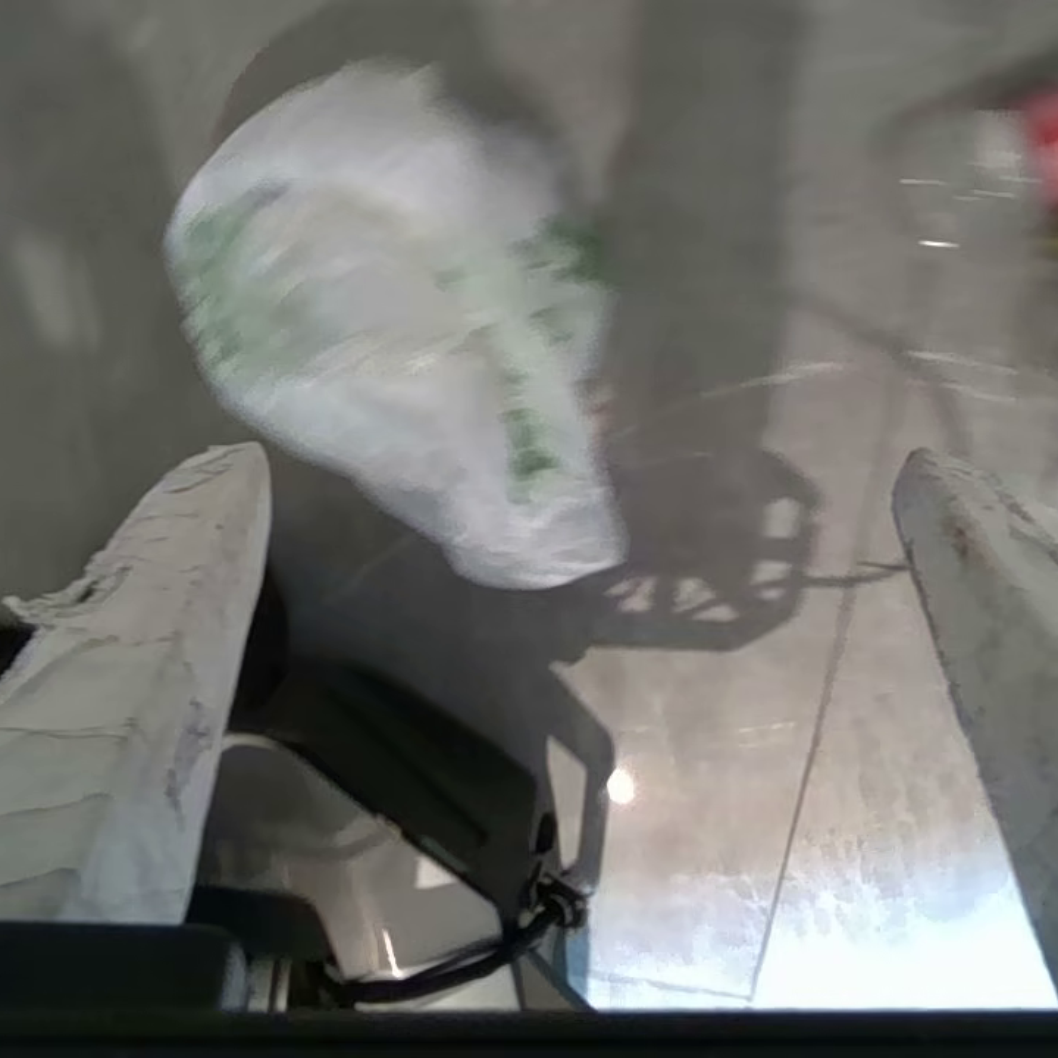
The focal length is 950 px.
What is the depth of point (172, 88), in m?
0.596
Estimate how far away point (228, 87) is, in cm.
59.0
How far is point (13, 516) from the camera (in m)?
0.711
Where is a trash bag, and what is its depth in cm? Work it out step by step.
Position in the image: (376, 254)
Opposite edges: (213, 157), (589, 423)
Size in pixels = sqrt((589 - 213)^2 + (423 - 157)^2) = 461 px
Physical size: about 23.5 cm
Distance from the camera = focal length * physical size / size in pixels = 950 * 23.5 / 461 = 48.4 cm
